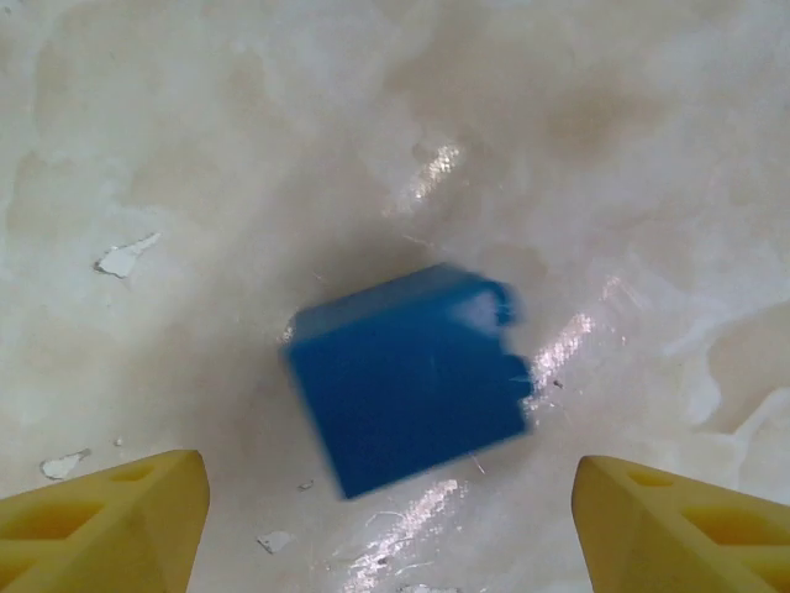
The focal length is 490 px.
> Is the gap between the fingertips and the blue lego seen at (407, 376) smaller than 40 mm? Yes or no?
yes
